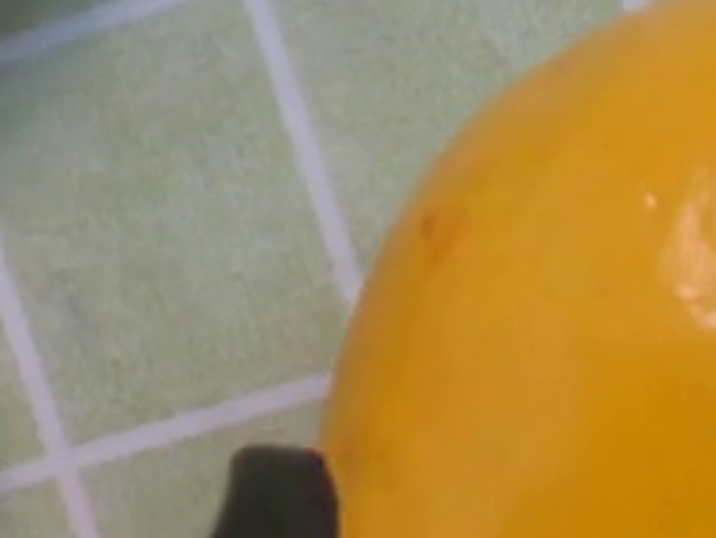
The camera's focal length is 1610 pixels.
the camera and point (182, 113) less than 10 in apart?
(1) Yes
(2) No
1
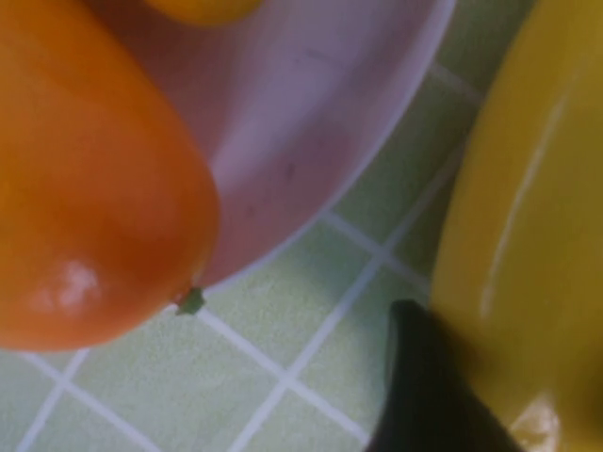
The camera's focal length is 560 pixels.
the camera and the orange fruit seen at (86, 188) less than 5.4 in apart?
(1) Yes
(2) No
1
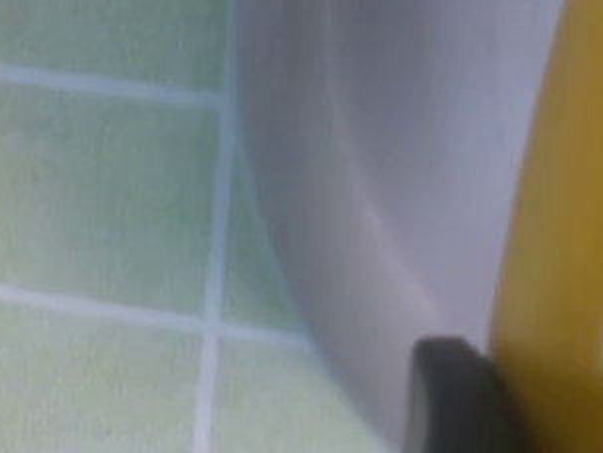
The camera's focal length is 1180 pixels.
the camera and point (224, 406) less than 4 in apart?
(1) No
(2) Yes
1
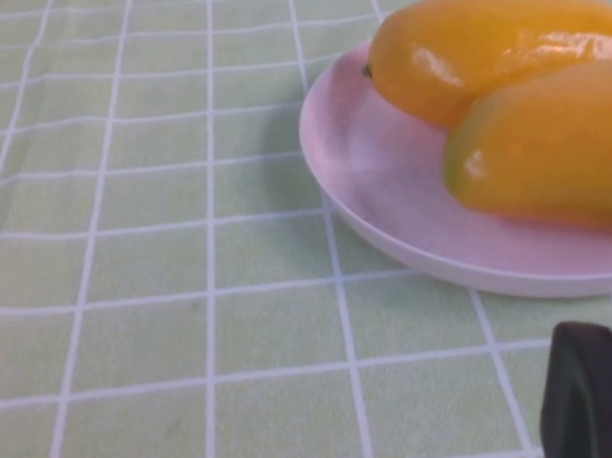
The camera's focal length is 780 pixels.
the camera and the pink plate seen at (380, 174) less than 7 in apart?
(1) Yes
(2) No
2
